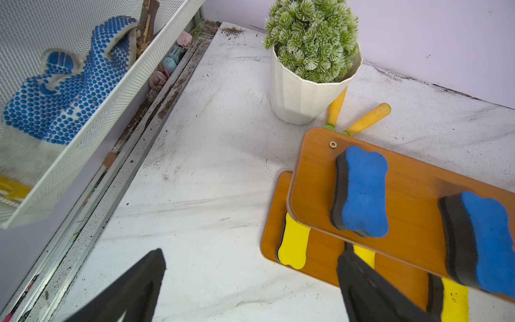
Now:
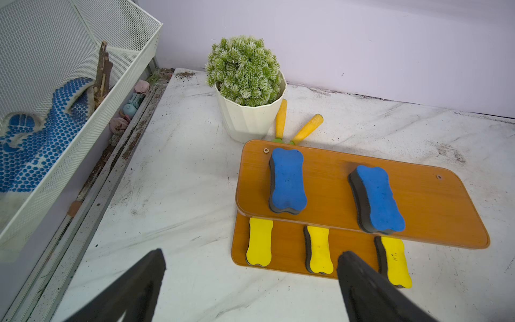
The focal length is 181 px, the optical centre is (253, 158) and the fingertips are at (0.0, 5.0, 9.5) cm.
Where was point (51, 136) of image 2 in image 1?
[88, 83]
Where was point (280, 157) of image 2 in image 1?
[357, 159]
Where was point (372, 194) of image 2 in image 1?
[482, 237]
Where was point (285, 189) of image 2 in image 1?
[360, 205]
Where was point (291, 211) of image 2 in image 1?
[362, 233]
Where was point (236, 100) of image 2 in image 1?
[297, 71]
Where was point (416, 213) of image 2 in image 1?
out of view
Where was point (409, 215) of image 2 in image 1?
out of view
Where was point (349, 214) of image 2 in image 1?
[436, 253]
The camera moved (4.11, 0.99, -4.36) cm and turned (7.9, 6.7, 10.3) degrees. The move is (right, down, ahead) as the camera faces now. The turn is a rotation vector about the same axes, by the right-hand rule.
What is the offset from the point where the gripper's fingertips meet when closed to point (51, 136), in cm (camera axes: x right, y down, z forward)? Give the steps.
Match in image 1: (88, 83)
Lens distortion: small
Corrected for the turn = (88, 83) rotated by (-7.9, -6.7, -10.3) degrees = (42, 138)
Parallax in x = 42 - 51 = -9 px, too small to triangulate
Estimated depth: about 19.7 cm
Right of the camera = (x - centre x) * depth / focal length = (51 - 253) * 19.7 / 181 = -22.0 cm
Down from the camera = (y - centre y) * depth / focal length = (136 - 158) * 19.7 / 181 = -2.4 cm
From the fingertips = (right, down, depth) - fingertips = (-22.0, -2.4, 19.7) - (0.0, 5.0, 9.5) = (-22.0, -7.4, 10.2) cm
Would closing now pinch that exact spot? no
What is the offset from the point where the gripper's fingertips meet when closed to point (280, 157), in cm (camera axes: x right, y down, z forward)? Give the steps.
Match in image 1: (357, 159)
Lens distortion: small
Corrected for the turn = (357, 159) rotated by (-7.9, -6.7, -10.3) degrees = (332, 167)
Parallax in x = 332 - 280 = 52 px
Pixels from centre = 332 - 253 = 79 px
Depth = (focal length * move right - pixels from centre * move ahead) / parallax = (181 * 4.11 - 79 * (-4.36)) / 52 = (743.91 - (-344.44)) / 52 = 1088.35 / 52 = 20.9 cm
Right of the camera = (x - centre x) * depth / focal length = (280 - 253) * 20.9 / 181 = 3.1 cm
Down from the camera = (y - centre y) * depth / focal length = (157 - 158) * 20.9 / 181 = -0.1 cm
From the fingertips = (right, down, depth) - fingertips = (3.1, -0.1, 20.9) - (0.0, 5.0, 9.5) = (3.1, -5.1, 11.4) cm
Would closing now pinch that exact spot? no
